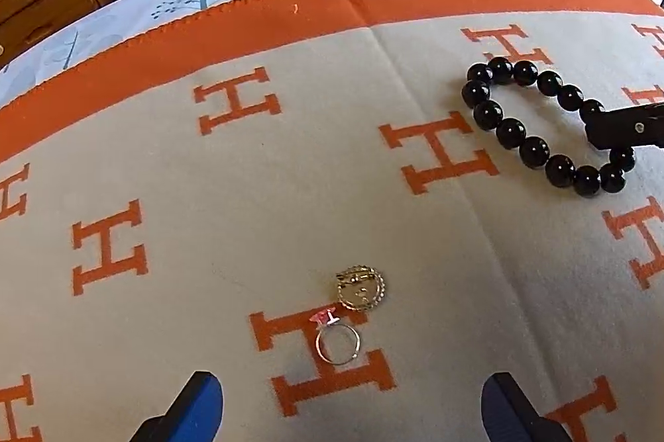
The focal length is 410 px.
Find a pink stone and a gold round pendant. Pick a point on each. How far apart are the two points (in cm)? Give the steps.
Pink stone: pixel (338, 337), depth ≈ 16.0 cm
Gold round pendant: pixel (362, 288), depth ≈ 16.3 cm
Difference in the image plane ≈ 2.2 cm
Depth difference = 16.3 - 16.0 = 0.3 cm
Straight-line distance = sqrt(difference in the image plane^2 + depth difference^2) = sqrt(2.2^2 + 0.3^2) = 2.2 cm
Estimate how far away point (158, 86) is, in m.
0.22
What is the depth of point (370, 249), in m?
0.17
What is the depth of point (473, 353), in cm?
15.5
